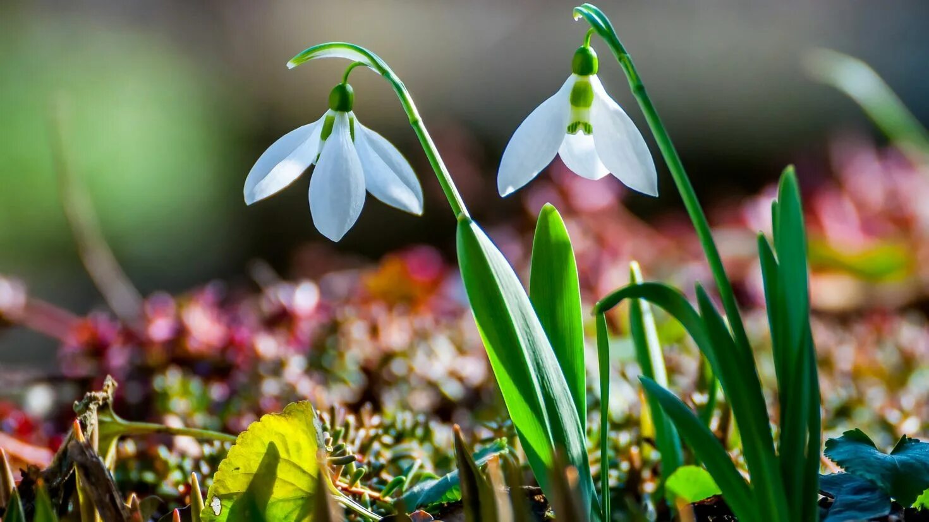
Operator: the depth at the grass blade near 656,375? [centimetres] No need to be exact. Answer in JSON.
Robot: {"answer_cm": 26}
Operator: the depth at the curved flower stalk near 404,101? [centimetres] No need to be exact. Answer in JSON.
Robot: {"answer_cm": 23}
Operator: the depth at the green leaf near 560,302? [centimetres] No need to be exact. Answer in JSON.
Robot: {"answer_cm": 23}
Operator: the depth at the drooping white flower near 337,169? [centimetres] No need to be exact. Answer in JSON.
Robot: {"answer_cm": 22}
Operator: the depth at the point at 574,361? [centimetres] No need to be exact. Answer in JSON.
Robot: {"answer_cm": 23}
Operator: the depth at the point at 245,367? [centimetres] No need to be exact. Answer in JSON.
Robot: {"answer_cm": 37}
